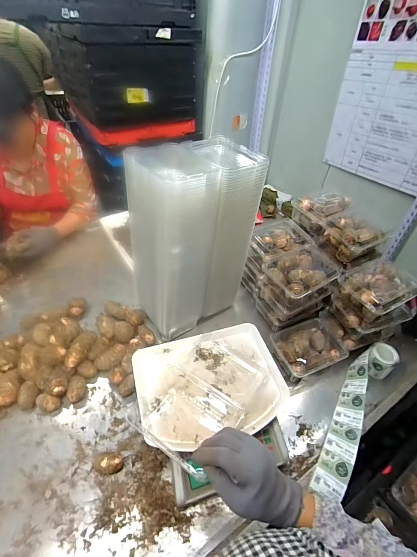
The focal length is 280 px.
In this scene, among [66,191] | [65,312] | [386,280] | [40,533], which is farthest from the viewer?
[66,191]

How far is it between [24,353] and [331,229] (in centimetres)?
86.8

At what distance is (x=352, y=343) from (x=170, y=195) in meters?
0.620

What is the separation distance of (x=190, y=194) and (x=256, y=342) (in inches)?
14.97

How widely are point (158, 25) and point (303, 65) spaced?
583mm

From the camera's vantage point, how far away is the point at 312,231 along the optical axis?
845 millimetres

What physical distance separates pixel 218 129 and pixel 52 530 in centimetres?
139.6

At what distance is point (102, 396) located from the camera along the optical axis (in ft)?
2.268

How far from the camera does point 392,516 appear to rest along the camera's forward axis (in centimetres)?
60.6

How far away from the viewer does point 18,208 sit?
1.103 metres

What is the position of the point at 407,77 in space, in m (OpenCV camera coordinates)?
(0.606, -0.610, 0.856)

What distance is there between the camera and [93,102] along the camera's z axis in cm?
98.0

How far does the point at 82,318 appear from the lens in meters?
0.868

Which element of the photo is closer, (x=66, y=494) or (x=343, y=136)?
(x=66, y=494)

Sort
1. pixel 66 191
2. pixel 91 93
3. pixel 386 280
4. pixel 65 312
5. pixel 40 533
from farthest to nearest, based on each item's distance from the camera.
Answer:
pixel 66 191, pixel 91 93, pixel 65 312, pixel 386 280, pixel 40 533

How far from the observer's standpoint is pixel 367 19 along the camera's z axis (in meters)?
0.891

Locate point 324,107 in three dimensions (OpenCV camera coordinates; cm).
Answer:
(45.4, -66.7, 110.2)

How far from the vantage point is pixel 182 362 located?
633mm

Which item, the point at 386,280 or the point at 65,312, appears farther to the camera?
the point at 65,312

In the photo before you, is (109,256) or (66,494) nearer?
(66,494)

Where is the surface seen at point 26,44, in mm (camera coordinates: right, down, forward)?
(-1266, -1630, 1963)

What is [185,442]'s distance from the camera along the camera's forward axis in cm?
52.2

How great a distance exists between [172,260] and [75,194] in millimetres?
775
